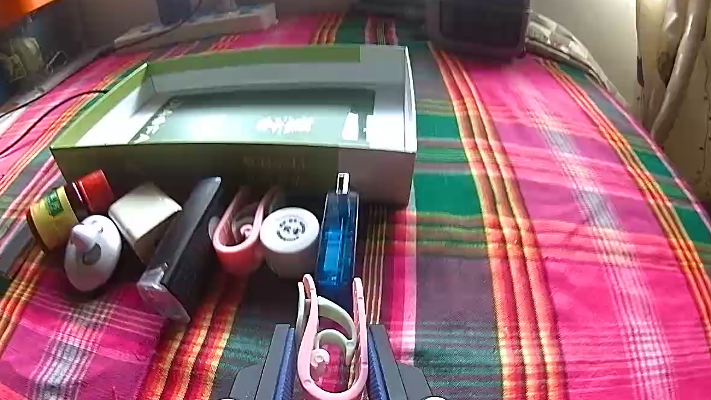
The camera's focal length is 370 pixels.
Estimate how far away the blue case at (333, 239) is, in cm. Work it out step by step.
Physical size ≈ 1.5 cm
Edge pixels: (320, 237), (357, 243)
Apparent size = √((357 - 320)² + (243 - 237)²) = 37 px
Depth = focal length × physical size / apparent size = 370 × 1.5 / 37 = 15.0 cm
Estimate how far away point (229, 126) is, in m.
0.26
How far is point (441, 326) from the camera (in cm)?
14.6
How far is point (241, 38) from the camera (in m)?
0.42
